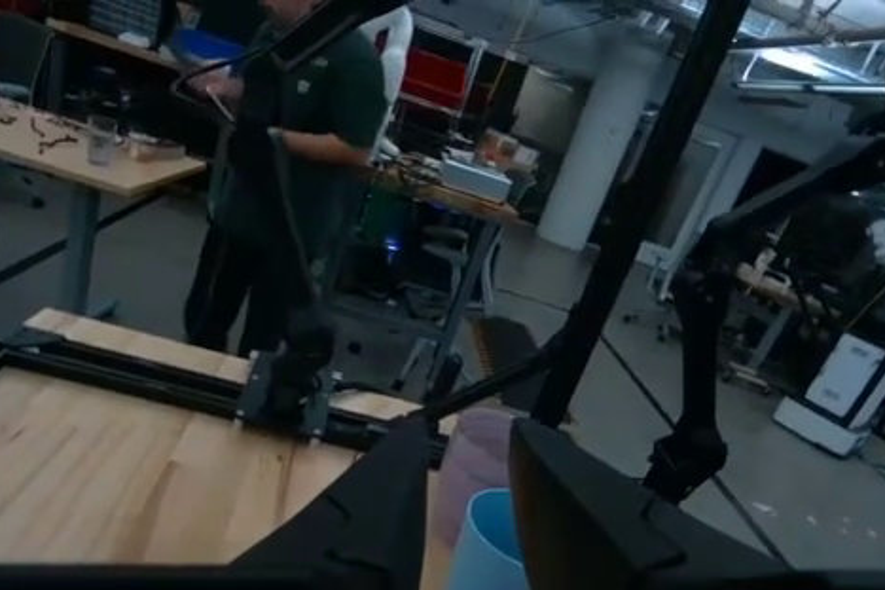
- Robot, how far forward along the approach axis is the light-blue cup at (486, 571) from your fingertips? Tell me briefly.
- 215 millimetres more.
- To get the tool pointing straight at the light-blue cup at (486, 571), which way do I go and by how much? Tell me briefly.
- Just 28 millimetres to the right and 206 millimetres down.
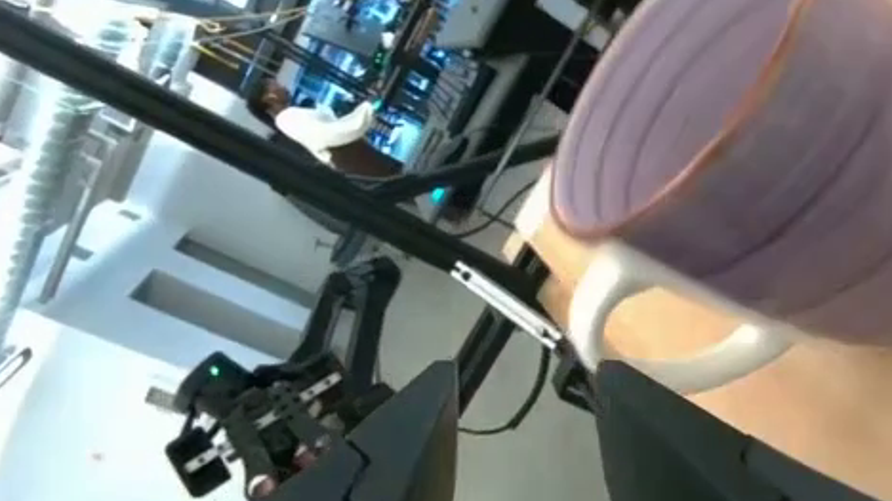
- Robot, how far forward along the approach axis is the purple mug at (788, 180) from your fingertips? Tell me briefly.
- 24 millimetres more.
- To get the tool pointing straight at the purple mug at (788, 180), which way do I go and by how much? Tell me briefly.
- Just 50 millimetres to the right and 31 millimetres up.
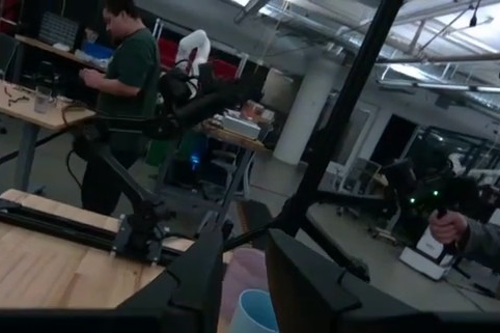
- Robot, how far forward along the approach axis is the light-blue cup at (248, 324) from your fingertips? Tell me briefly.
- 223 millimetres more.
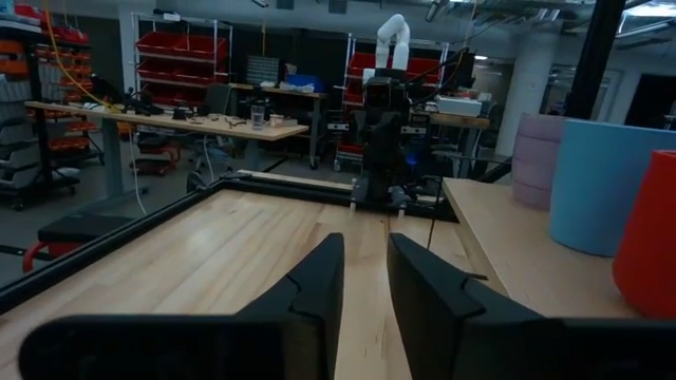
- Robot, how far forward along the approach axis is the red mug at (650, 238) from your fingertips? Tell me briefly.
- 72 millimetres more.
